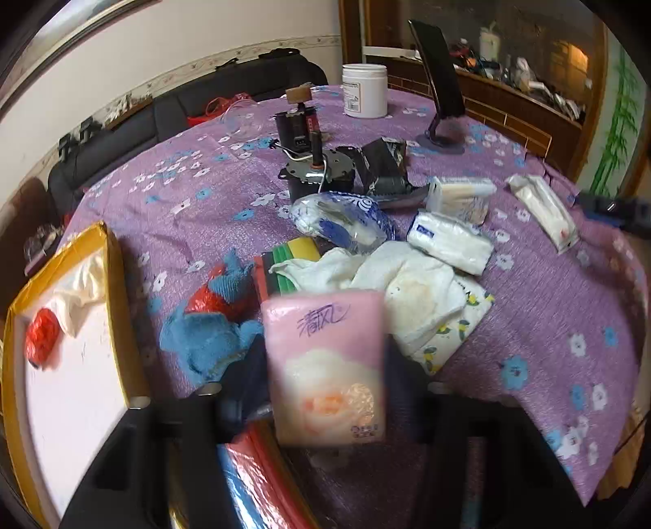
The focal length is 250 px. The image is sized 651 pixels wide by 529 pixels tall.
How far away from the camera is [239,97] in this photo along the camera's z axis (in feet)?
3.316

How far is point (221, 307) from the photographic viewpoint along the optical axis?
141 millimetres

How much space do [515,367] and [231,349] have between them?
18.1 cm

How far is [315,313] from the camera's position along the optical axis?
103mm

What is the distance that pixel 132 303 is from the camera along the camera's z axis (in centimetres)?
18.5

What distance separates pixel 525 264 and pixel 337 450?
219 mm

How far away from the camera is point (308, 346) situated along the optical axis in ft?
0.322

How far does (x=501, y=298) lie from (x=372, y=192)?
5.55 inches

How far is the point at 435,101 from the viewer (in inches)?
10.15

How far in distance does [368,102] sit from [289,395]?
0.471 metres

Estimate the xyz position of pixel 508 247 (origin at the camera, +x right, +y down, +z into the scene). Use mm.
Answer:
(176, -25, 192)

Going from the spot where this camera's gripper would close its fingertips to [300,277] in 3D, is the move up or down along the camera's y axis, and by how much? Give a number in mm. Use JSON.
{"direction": "up", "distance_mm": 33}

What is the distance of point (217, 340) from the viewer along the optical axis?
0.390ft

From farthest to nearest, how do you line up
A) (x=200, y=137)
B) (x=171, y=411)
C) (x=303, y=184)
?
(x=200, y=137) > (x=303, y=184) > (x=171, y=411)

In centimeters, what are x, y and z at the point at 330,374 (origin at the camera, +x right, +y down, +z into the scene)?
(0.2, 4.0, 9.3)

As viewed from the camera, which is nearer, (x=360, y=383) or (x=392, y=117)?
(x=360, y=383)

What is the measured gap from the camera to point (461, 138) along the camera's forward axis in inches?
13.64

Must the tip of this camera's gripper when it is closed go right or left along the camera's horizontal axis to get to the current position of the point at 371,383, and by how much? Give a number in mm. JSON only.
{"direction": "right", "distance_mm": 19}

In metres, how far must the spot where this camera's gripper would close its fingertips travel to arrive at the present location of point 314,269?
0.037

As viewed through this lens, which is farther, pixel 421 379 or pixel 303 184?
pixel 303 184

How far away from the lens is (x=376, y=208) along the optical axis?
0.548ft

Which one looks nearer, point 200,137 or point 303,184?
point 303,184

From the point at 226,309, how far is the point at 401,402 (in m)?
0.112

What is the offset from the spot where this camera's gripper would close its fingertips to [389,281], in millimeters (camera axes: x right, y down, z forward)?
(36, -30, 6)

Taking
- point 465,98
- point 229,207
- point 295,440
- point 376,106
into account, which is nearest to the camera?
point 295,440

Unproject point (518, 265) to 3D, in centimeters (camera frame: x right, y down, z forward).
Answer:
(17.7, -0.7, 17.8)

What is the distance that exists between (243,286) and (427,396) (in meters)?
0.126
